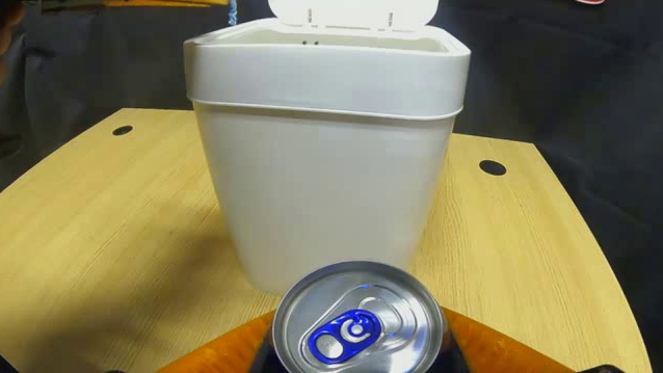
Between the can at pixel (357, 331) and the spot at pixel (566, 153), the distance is 77.8 cm.
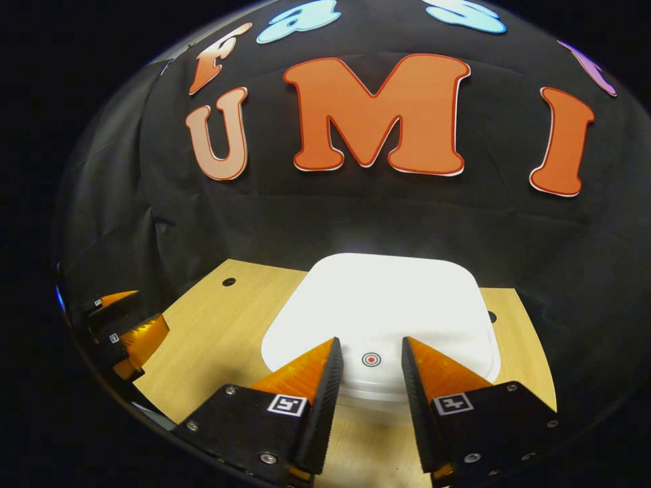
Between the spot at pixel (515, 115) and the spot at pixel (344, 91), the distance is 32.4 cm.
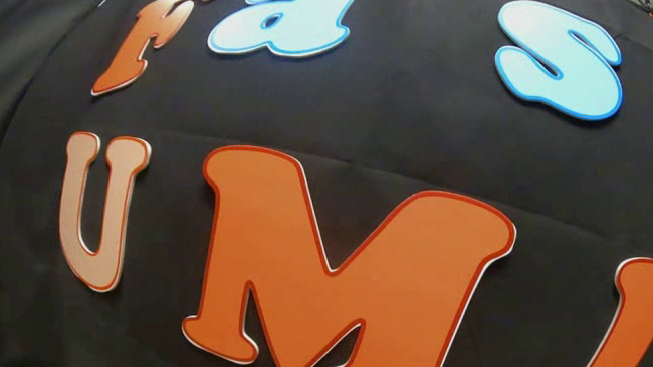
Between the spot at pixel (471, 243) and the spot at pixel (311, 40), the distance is 33.2 cm.
